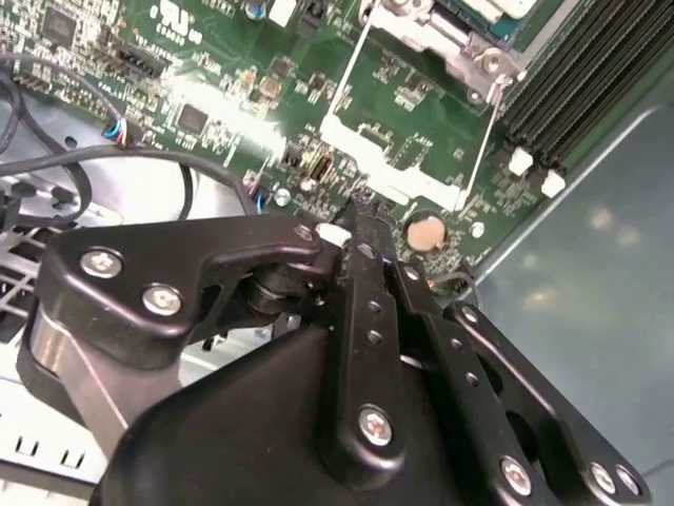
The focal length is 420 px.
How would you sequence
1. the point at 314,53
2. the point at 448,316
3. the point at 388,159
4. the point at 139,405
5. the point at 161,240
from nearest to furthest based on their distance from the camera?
the point at 139,405 → the point at 161,240 → the point at 448,316 → the point at 314,53 → the point at 388,159

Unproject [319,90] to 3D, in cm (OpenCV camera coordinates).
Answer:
(-0.7, -6.8, 17.7)

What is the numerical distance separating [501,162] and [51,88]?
202 mm

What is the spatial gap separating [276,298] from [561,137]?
15.6 cm

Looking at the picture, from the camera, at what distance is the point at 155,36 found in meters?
0.165

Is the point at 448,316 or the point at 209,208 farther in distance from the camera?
the point at 209,208

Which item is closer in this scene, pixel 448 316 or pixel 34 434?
pixel 448 316

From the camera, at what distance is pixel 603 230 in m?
0.173

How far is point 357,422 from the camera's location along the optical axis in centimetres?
6.2

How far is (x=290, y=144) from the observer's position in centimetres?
19.0

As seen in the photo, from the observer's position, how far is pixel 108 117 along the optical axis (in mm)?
182

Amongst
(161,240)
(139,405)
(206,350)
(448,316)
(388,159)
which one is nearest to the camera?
(139,405)

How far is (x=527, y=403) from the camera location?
99 millimetres

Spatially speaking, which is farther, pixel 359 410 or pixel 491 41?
pixel 491 41

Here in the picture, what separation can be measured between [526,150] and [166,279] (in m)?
0.164

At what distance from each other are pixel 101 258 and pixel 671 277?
211 millimetres

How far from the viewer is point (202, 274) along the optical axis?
3.20 inches

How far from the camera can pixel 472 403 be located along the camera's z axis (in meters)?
0.077

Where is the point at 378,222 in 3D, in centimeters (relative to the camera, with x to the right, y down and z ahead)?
(1.6, -1.0, 15.3)

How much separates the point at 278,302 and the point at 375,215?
0.062 m

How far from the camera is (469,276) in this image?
0.216 metres

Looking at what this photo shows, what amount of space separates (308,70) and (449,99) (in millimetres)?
62

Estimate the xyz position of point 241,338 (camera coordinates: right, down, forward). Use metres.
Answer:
(-0.033, 0.031, 0.148)
